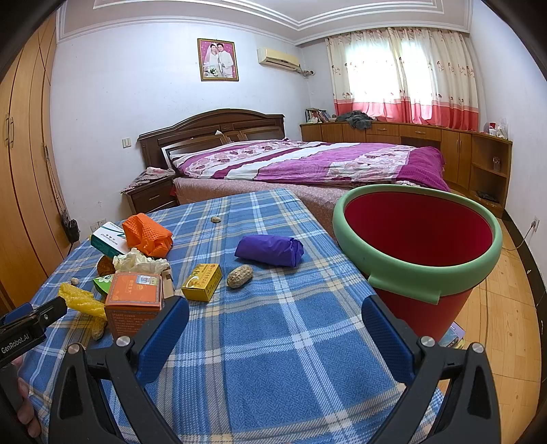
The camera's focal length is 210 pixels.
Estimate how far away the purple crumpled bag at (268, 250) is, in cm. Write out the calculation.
Real size ≈ 3.3 cm
Edges: (267, 264), (271, 234)
Size in pixels = √((271 - 267)² + (264 - 234)²) = 30 px
Distance from the camera = focal length × real size / size in pixels = 210 × 3.3 / 30 = 23.1 cm
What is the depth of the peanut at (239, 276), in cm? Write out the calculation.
Real size ≈ 3.0 cm
Edges: (226, 285), (252, 268)
Size in pixels = √((252 - 226)² + (285 - 268)²) = 31 px
Distance from the camera = focal length × real size / size in pixels = 210 × 3.0 / 31 = 20.3 cm
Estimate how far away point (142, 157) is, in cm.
166.7
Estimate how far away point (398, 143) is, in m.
2.311
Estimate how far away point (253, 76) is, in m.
2.312
